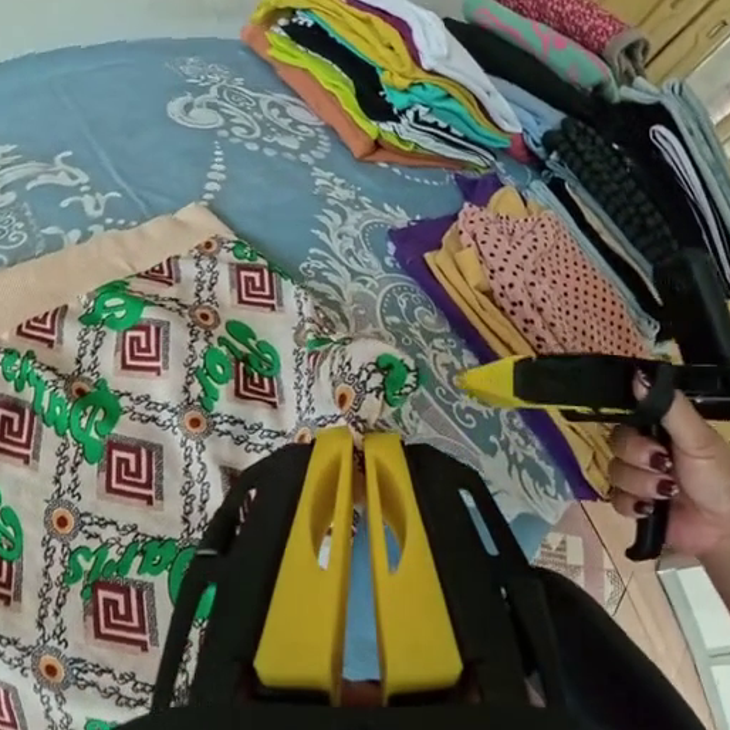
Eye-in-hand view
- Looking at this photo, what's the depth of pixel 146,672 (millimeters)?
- About 177 millimeters
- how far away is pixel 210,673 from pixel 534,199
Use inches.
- About 38.4 inches
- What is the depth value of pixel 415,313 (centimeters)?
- About 53.4 centimeters
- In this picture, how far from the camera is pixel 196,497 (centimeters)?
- About 26.0 centimeters
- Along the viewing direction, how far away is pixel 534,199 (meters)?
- About 0.827 meters
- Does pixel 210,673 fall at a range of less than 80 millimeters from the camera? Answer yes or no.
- Yes
